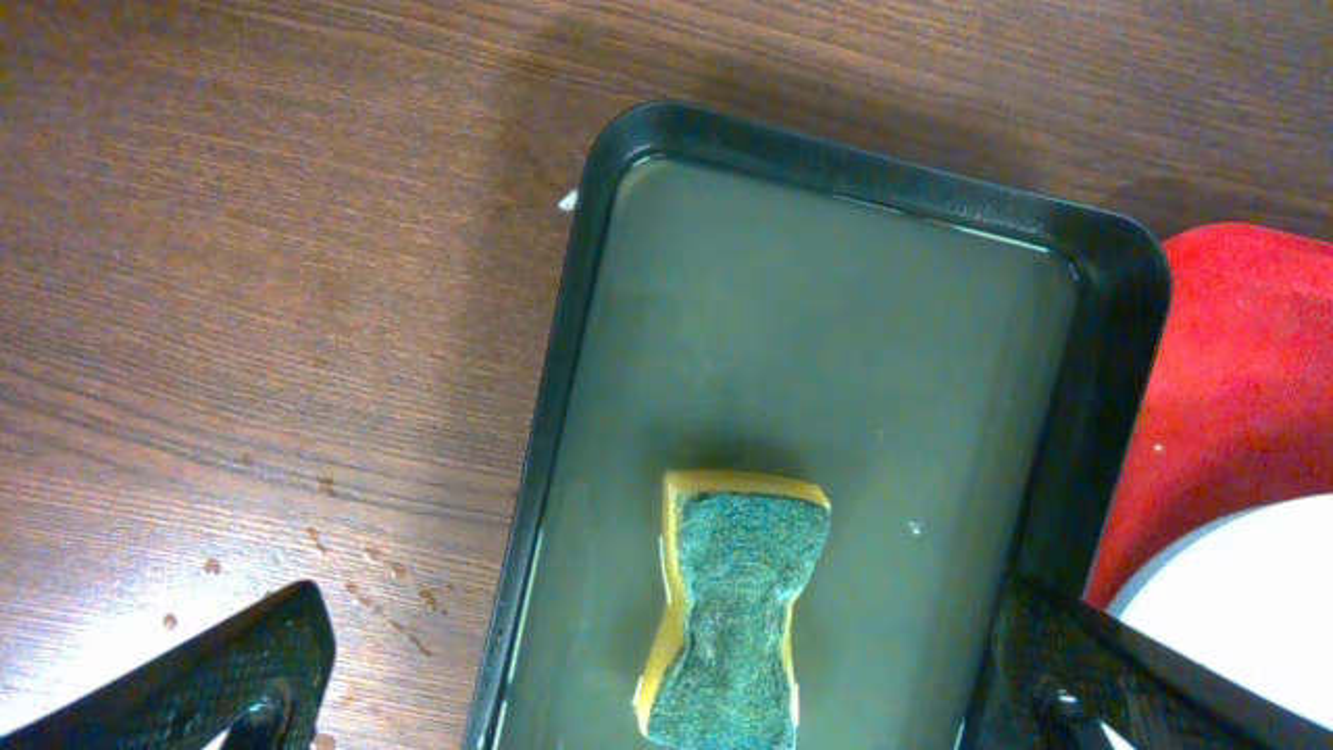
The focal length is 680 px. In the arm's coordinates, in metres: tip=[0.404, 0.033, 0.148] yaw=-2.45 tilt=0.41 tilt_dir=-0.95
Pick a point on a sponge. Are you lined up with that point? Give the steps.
Sponge: at (742, 519)
Where the gripper would land: (653, 448)
Gap right in the image: about 0.029 m
Gap up in the image: about -0.020 m
Image right, in the arm's axes = (cos(yaw), sin(yaw)) = (cos(-2.45), sin(-2.45)) = (-0.770, -0.638)
Image up, in the arm's axes = (-sin(yaw), cos(yaw)) = (0.638, -0.770)
Move = gap right * image right + gap up * image up = 0.029 * (-0.770, -0.638) + (-0.020) * (0.638, -0.770) = (-0.035, -0.003) m
Target = tip + move = (0.404, 0.033) + (-0.035, -0.003) = (0.369, 0.030) m
Length of the move = sqrt((-0.035)^2 + (-0.003)^2) = 0.035 m
Lined up (within 0.02 m)? 0.035 >= 0.02, so no
